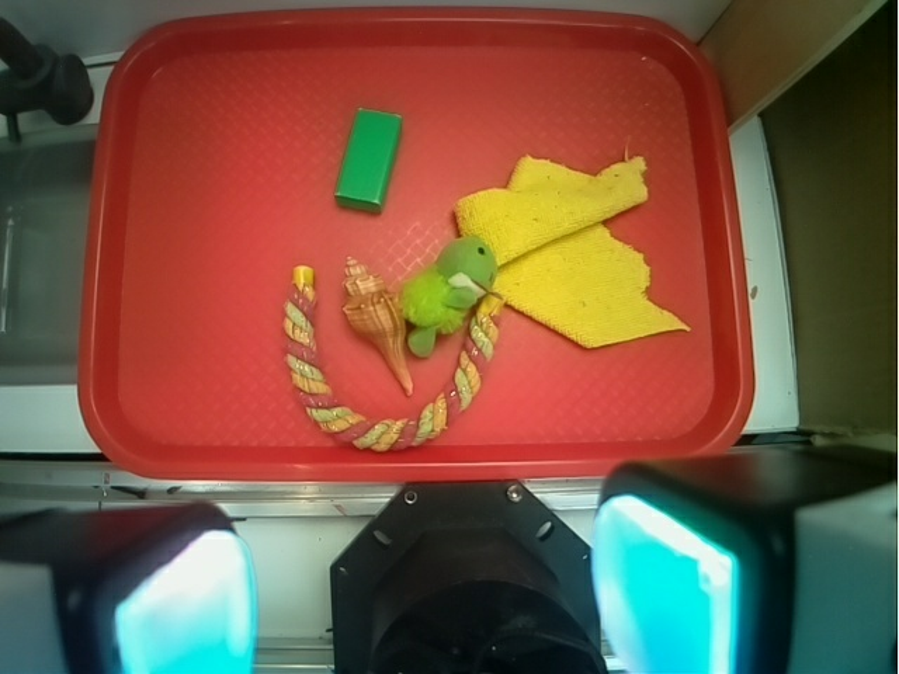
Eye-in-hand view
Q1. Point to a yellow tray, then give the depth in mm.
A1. I can't tell, because I don't see any yellow tray.

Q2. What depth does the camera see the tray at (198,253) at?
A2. I'd say 293 mm.

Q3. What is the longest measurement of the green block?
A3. I'd say 68 mm.

